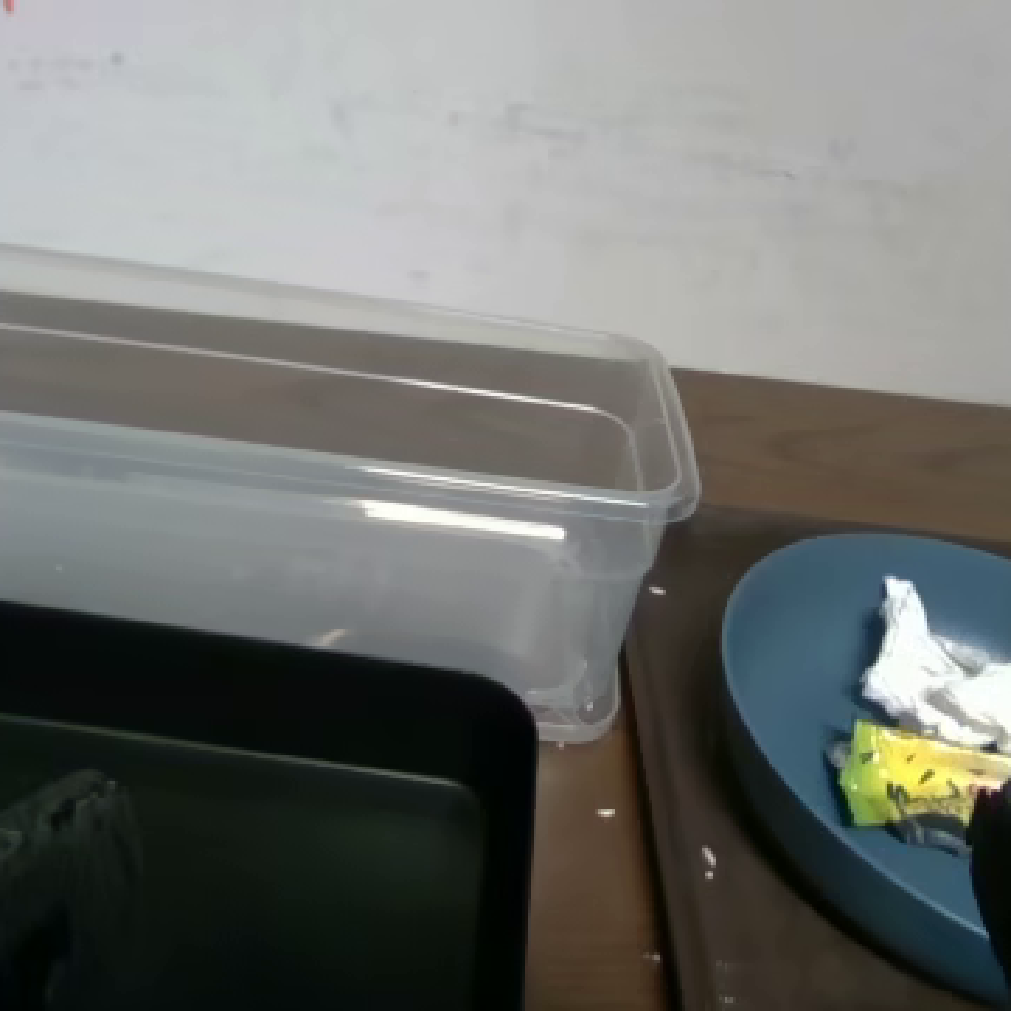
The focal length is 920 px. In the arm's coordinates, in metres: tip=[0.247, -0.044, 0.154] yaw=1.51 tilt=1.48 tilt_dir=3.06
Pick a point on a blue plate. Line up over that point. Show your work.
Blue plate: pixel (801, 622)
Spot straight below the gripper: below the image
Gap right in the image ≈ 0.126 m
Gap up in the image ≈ 0.225 m
Image right, in the arm's axes = (cos(yaw), sin(yaw)) = (cos(1.51), sin(1.51)) = (0.061, 0.998)
Image up, in the arm's axes = (-sin(yaw), cos(yaw)) = (-0.998, 0.061)
Move = gap right × image right + gap up × image up = 0.126 × (0.061, 0.998) + 0.225 × (-0.998, 0.061) = (-0.217, 0.139) m
Goal = tip + move = (0.247, -0.044) + (-0.217, 0.139) = (0.030, 0.095) m
Distance to move = √((-0.217)² + 0.139²) = 0.258 m
Lined up to begin with (within 0.02 m)? 0.258 ≥ 0.02, so no
